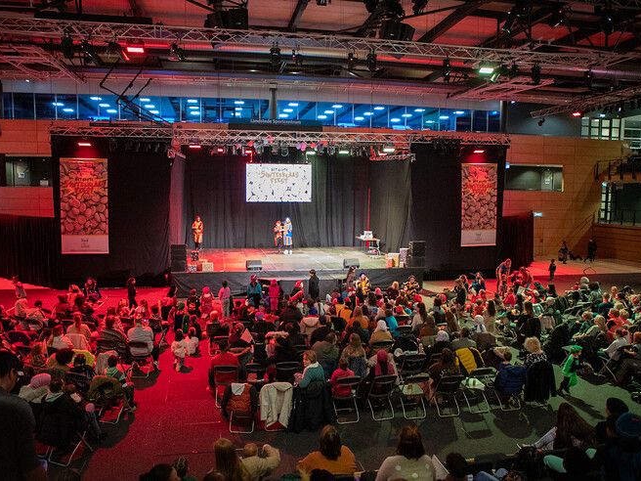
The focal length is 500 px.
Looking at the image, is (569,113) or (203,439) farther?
(569,113)

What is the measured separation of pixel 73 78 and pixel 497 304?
15990 mm

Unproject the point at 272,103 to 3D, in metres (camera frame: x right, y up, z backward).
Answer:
(-2.03, 5.76, -20.74)

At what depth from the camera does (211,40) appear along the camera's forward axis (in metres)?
11.0

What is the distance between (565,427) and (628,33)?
14.9 metres

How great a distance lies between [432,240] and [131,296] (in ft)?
37.4

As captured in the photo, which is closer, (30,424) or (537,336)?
(30,424)

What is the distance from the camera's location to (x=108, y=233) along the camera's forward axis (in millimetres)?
17172

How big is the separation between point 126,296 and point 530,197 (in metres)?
19.2

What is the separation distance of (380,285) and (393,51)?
27.0 feet

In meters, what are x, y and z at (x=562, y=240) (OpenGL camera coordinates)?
(12.34, 0.02, -25.60)

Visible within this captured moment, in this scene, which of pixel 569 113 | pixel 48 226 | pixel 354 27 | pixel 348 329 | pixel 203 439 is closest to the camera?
pixel 203 439

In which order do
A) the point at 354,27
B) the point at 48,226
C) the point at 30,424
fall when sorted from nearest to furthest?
1. the point at 30,424
2. the point at 354,27
3. the point at 48,226

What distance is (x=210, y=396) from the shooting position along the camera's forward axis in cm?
801

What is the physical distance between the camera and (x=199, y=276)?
15.9 m

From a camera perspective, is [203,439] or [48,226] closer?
[203,439]

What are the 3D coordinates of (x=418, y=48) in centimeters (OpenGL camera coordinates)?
(243, 476, -1235)

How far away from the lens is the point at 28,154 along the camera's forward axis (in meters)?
20.1

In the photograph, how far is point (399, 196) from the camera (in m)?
20.5

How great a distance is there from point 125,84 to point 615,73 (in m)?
17.8

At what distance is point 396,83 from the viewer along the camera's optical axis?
65.5 ft

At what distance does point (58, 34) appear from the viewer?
10.9 meters

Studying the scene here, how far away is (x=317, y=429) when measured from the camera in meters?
6.86
